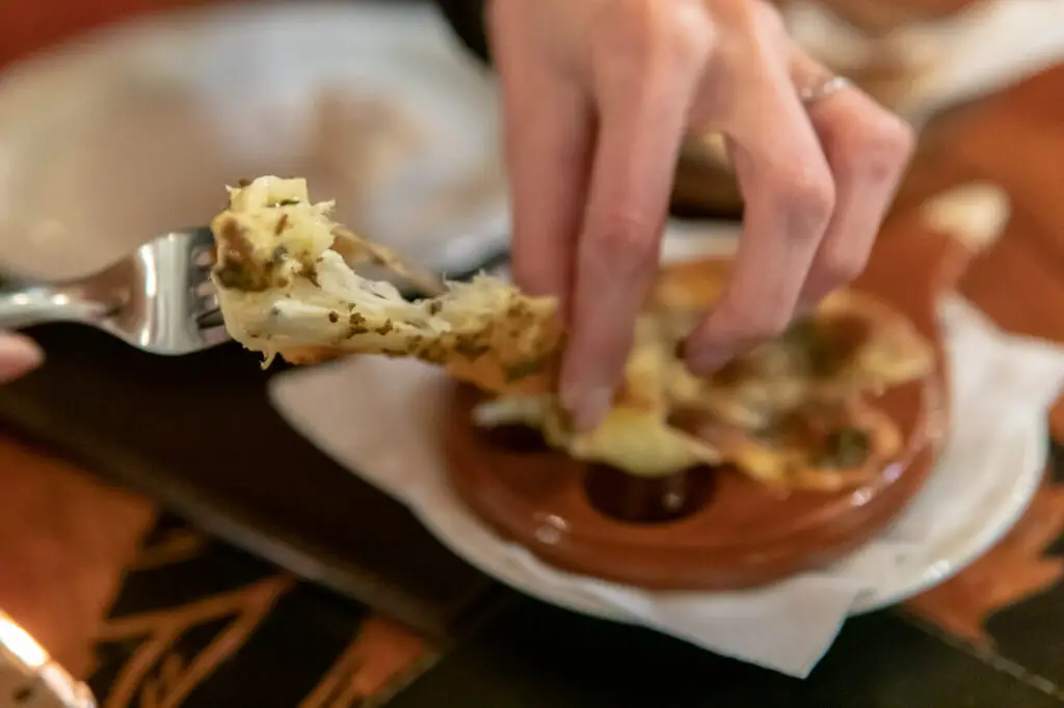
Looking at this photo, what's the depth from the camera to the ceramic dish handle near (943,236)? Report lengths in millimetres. 514
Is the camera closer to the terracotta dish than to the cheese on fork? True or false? False
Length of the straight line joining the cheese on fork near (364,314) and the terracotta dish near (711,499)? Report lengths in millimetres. 117
